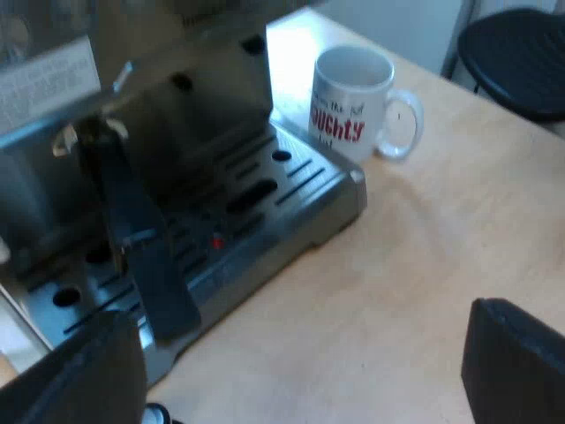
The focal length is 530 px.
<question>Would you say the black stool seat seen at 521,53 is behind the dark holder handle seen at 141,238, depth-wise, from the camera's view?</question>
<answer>Yes</answer>
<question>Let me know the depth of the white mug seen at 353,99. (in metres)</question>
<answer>Roughly 0.514 m.</answer>
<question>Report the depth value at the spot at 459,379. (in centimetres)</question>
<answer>41.8 cm, roughly.</answer>
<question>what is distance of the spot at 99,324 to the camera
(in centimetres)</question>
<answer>Maybe 10.6 cm.</answer>
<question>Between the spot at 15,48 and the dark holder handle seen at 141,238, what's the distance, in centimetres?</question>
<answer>Best guess: 9.0 cm.</answer>
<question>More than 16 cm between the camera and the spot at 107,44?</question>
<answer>Yes</answer>
